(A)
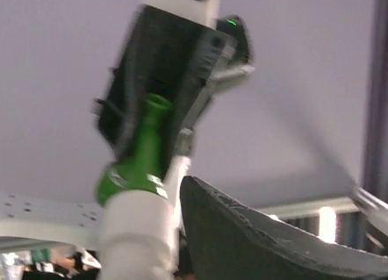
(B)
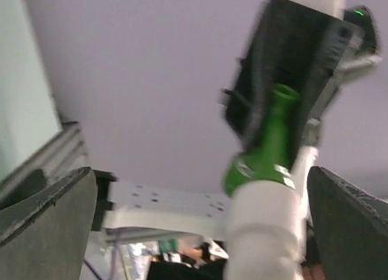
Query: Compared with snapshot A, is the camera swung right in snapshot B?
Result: no
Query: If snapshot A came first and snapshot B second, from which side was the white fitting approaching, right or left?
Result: left
